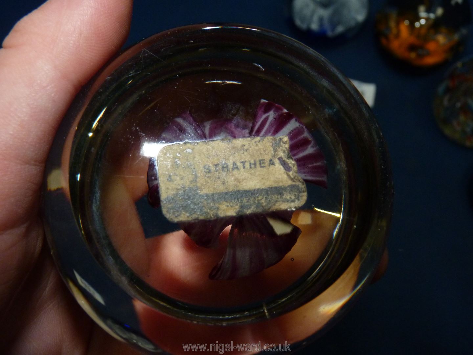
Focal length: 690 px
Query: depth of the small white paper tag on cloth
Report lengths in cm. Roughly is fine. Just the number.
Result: 21
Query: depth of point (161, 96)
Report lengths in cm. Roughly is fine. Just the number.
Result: 14
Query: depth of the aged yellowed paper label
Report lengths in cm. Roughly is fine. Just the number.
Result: 13
